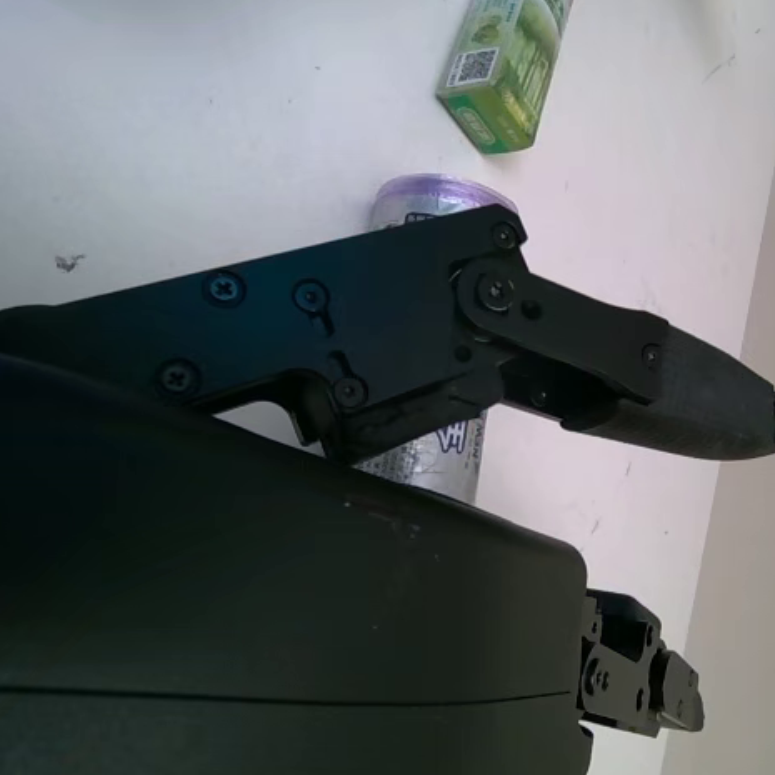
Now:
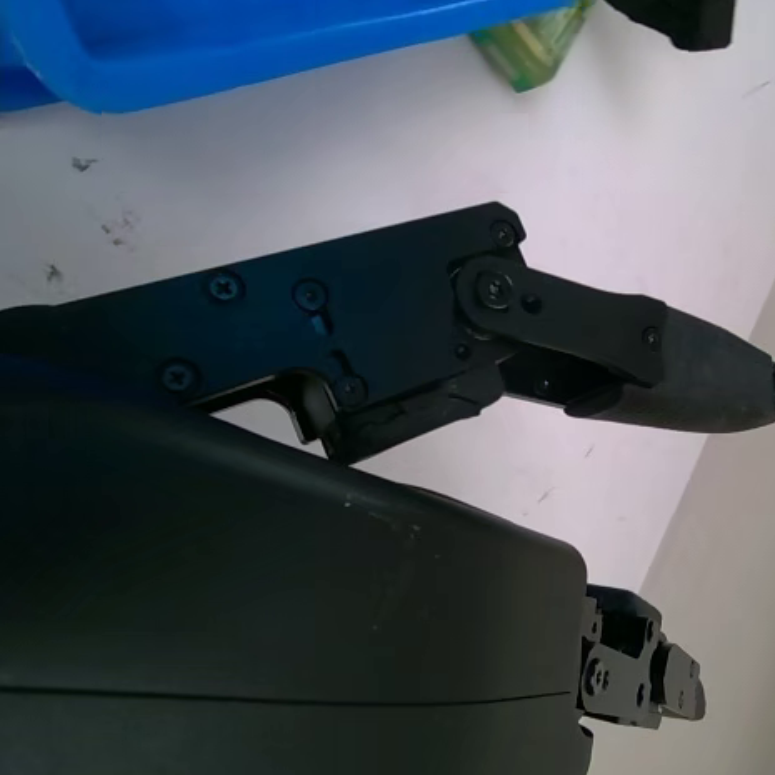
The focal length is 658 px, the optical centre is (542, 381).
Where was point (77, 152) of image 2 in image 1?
[60, 250]
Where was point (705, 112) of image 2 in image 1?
[668, 105]
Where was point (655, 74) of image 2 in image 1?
[619, 74]
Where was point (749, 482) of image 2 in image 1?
[768, 468]
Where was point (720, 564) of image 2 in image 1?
[758, 556]
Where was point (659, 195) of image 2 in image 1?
[641, 196]
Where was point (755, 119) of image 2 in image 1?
[711, 105]
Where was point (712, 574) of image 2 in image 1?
[752, 568]
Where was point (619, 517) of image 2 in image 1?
[655, 531]
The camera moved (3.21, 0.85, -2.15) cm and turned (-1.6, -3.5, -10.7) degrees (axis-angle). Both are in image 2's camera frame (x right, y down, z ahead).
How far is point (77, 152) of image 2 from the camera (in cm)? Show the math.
In image 1: (60, 250)
Lens distortion: small
With the camera's turn undone = (60, 250) rotated by (1.6, 3.5, 10.7) degrees = (148, 156)
Disparity in x = 148 − 77 = 71 px
Pixels from centre = 148 − 542 = -394 px
Depth = (focal length × move right − pixels from centre × move ahead) ÷ disparity = (658 × 3.21 − (-394) × (-2.15)) ÷ 71 = (2112.18 − 847.1) ÷ 71 = 1265.08 ÷ 71 = 17.8 cm
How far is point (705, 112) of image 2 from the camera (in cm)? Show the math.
In image 1: (668, 105)
Lens distortion: small
With the camera's turn undone = (668, 105) rotated by (1.6, 3.5, 10.7) degrees = (764, 111)
Disparity in x = 764 − 705 = 59 px
Pixels from centre = 764 − 542 = 222 px
Depth = (focal length × move right − pixels from centre × move ahead) ÷ disparity = (658 × 3.21 − 222 × (-2.15)) ÷ 59 = (2112.18 − (-477.3)) ÷ 59 = 2589.48 ÷ 59 = 43.9 cm
